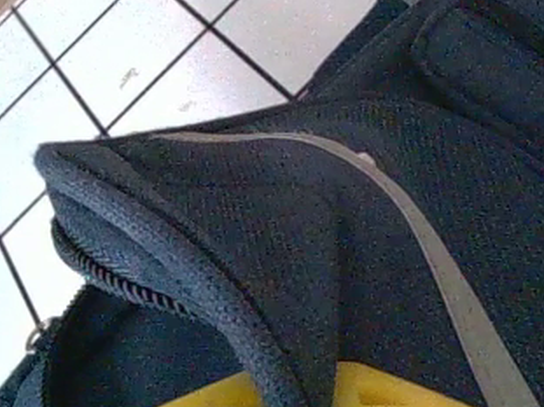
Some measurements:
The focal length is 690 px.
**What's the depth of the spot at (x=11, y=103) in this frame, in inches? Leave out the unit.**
20.7

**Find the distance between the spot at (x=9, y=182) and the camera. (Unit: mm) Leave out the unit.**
488

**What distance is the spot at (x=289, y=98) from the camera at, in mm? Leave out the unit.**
400

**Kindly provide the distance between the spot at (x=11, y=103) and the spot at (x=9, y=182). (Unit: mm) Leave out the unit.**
74

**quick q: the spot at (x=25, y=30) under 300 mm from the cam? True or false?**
False.

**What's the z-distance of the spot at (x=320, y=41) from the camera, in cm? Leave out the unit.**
40.5

